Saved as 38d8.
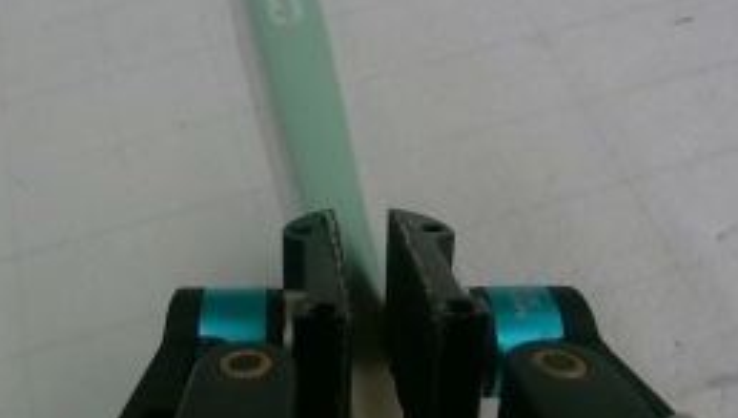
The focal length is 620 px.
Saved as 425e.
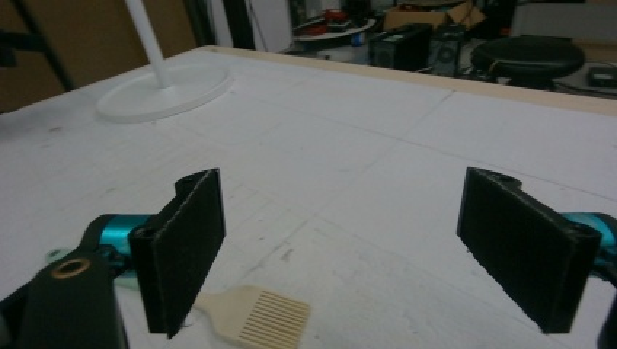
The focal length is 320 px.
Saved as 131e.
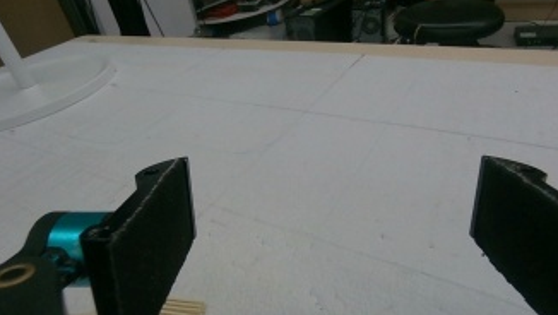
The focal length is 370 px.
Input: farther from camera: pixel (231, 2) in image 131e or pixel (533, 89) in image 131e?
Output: pixel (231, 2) in image 131e
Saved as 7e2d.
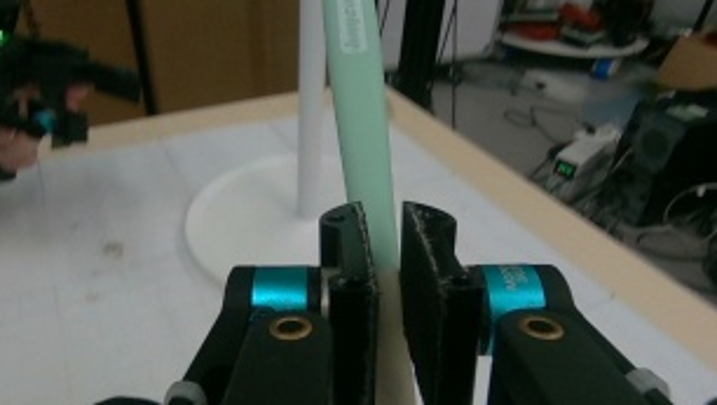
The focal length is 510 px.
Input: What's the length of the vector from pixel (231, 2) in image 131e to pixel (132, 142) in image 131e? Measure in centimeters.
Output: 295
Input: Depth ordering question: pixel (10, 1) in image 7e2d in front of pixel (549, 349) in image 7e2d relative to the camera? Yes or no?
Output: no
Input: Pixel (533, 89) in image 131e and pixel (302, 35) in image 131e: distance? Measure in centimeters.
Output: 155
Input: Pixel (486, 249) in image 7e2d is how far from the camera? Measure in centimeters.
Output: 44
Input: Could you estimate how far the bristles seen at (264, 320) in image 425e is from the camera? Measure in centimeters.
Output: 17
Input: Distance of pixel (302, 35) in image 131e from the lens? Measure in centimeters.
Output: 174
